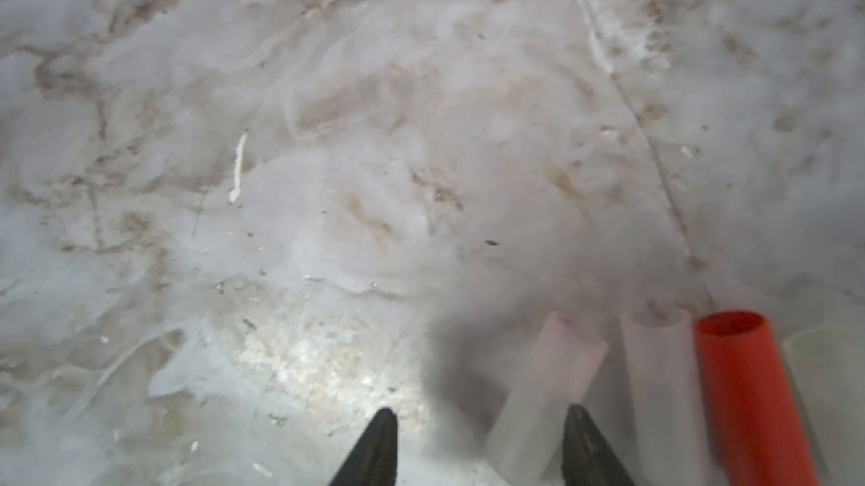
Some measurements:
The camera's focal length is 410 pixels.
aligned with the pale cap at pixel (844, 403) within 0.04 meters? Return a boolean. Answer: false
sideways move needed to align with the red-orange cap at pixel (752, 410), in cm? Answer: right: 5.7 centimeters
